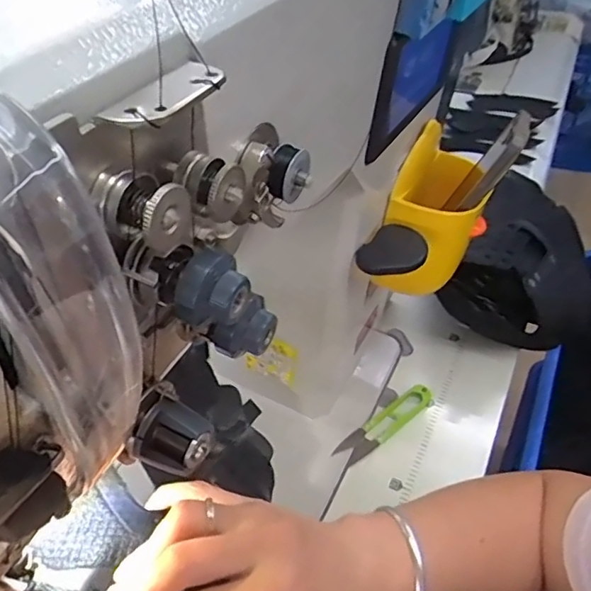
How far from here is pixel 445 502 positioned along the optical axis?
1.230ft

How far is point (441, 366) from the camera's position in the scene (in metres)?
0.602

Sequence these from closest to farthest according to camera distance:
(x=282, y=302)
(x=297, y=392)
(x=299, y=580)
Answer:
1. (x=299, y=580)
2. (x=282, y=302)
3. (x=297, y=392)

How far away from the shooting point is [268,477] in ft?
1.253

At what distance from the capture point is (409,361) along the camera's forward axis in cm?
61.4

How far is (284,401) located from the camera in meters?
0.550

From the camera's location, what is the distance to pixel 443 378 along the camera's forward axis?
1.938 ft

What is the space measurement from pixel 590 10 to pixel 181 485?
6.064ft

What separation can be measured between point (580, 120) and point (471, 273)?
1690 mm

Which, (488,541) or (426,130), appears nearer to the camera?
(488,541)

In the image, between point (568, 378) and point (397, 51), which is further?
point (568, 378)

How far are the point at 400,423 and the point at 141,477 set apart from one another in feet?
0.849

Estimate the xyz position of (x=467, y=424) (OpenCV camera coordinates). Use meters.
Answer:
(0.166, 0.125, 0.549)

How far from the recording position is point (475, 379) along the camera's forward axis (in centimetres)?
58.6

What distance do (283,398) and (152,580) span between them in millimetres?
297

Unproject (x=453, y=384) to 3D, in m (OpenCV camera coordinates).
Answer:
(0.161, 0.091, 0.583)

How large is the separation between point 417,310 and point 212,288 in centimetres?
51.2

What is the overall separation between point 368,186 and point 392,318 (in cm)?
23.3

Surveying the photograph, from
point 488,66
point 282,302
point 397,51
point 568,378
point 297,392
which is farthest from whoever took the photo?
point 488,66

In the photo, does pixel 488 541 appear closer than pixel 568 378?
Yes

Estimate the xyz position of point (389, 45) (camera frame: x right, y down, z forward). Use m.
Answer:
(0.050, -0.133, 0.303)

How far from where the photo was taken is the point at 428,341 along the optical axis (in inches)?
24.66

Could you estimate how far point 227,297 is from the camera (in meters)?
0.154
